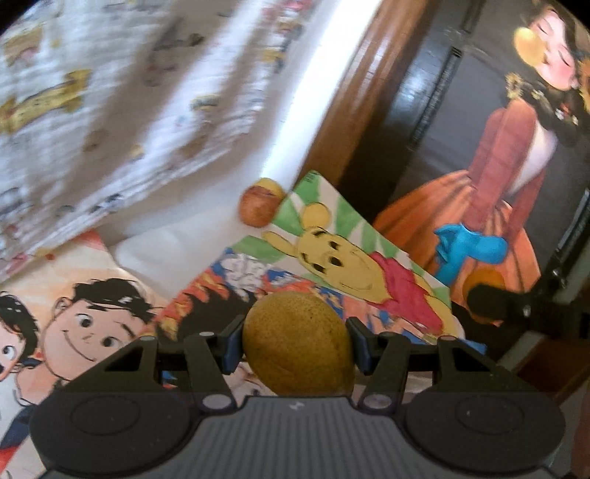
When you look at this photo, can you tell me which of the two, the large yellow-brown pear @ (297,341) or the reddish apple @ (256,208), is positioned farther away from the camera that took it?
the reddish apple

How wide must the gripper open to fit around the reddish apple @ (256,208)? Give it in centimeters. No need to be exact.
6 centimeters

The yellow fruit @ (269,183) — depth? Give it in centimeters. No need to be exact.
46 centimeters

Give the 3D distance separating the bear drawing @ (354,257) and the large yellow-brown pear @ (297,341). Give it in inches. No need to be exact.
15 inches

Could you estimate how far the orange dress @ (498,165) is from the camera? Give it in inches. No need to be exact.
22 inches

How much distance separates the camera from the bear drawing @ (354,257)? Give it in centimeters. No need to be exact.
47 centimeters

